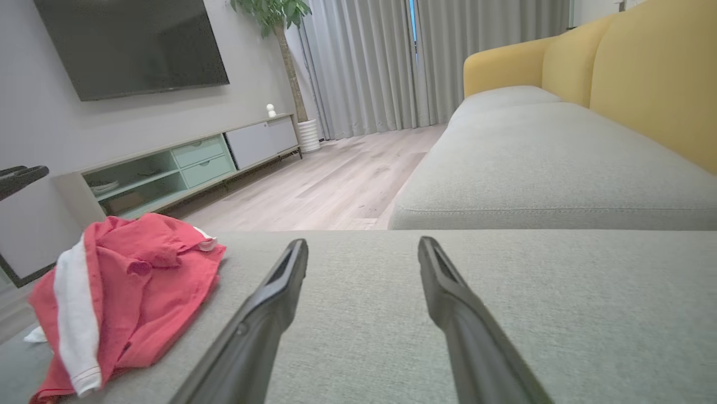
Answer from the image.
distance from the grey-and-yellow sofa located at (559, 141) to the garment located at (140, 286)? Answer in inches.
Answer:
Approx. 32.1 inches.
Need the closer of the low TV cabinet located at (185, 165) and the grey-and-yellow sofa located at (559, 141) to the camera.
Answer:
The grey-and-yellow sofa.
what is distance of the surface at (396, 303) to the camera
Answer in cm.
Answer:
Approx. 24.3 centimetres.
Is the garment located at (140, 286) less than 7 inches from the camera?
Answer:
No.
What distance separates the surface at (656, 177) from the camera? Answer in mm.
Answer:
Approx. 422 millimetres.
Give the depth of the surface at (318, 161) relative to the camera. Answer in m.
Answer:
Approx. 2.813 metres.
